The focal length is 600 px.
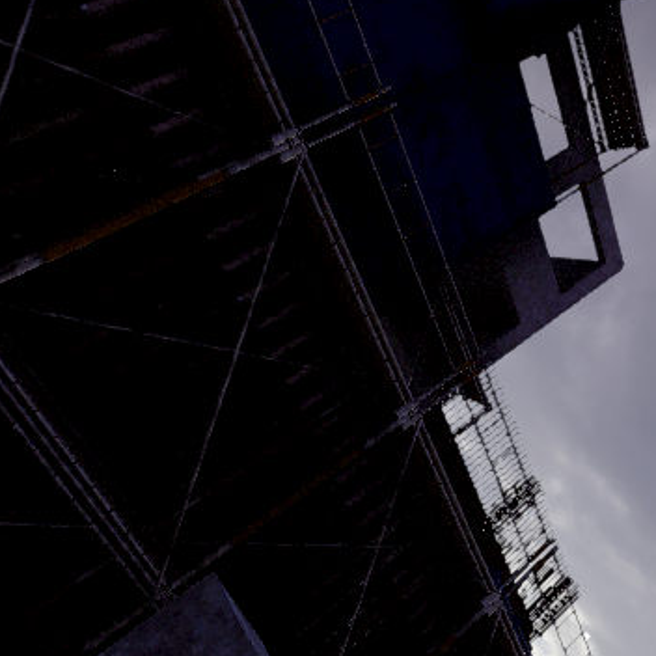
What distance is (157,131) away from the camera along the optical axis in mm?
7983

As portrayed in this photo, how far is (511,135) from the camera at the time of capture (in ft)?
46.9

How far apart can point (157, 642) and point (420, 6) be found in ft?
43.2

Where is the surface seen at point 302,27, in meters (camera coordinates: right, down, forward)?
(-0.40, -5.90, 11.79)

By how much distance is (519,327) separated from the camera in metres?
17.7

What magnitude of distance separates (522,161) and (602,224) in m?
5.71

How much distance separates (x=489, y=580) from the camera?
9.69 meters

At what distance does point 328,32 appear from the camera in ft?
39.4

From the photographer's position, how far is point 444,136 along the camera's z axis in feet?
44.3

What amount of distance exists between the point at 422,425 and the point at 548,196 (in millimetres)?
9283

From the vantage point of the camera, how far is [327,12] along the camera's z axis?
1192 centimetres

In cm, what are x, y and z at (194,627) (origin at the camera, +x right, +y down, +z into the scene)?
(-67, 155, 317)

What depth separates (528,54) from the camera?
1622 cm

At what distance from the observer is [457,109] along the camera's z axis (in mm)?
13540

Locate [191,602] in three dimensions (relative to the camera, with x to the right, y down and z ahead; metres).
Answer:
(-0.72, 1.51, 3.35)
